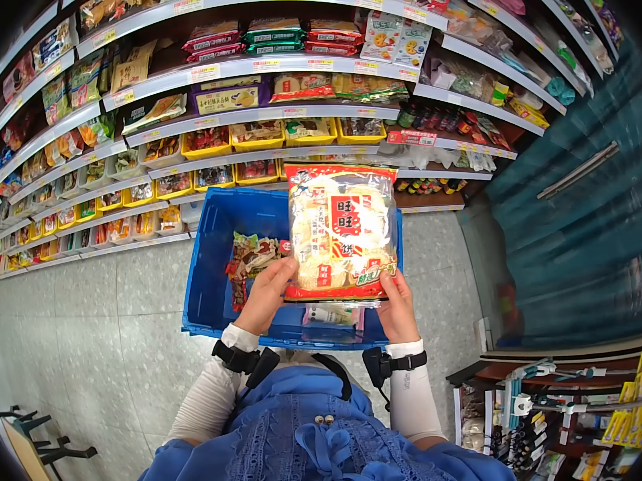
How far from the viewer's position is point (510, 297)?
148.4 cm

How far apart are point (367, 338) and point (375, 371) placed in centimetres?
47.4

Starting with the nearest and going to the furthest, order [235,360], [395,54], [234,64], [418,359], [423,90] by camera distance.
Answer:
[235,360] < [418,359] < [234,64] < [395,54] < [423,90]

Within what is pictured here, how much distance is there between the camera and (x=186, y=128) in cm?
59.0

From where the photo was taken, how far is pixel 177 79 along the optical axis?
1.384 ft

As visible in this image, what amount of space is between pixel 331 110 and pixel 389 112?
0.638 ft

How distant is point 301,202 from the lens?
1.248 ft

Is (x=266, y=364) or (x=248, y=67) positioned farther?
(x=248, y=67)

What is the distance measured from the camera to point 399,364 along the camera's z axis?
351mm

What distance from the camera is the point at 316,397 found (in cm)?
33.0

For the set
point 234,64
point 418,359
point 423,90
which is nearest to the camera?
point 418,359

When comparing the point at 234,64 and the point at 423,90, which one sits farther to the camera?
the point at 423,90

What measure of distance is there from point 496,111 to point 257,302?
99.2 centimetres

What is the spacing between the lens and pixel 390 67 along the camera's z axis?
0.530 meters

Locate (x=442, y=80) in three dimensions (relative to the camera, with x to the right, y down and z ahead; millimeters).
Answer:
(371, -499, 572)

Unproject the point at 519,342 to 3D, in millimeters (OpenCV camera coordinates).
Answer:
(1277, 646, 1095)

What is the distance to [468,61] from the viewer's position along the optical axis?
64.3cm

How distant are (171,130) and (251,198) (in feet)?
1.109

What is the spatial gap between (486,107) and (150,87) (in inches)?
41.04

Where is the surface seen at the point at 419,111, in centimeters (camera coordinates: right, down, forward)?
(36.4, -48.5, 77.7)

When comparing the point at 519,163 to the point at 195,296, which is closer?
the point at 195,296

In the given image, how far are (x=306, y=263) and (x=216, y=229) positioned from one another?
19.18 inches

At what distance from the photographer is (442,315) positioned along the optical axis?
136.9cm
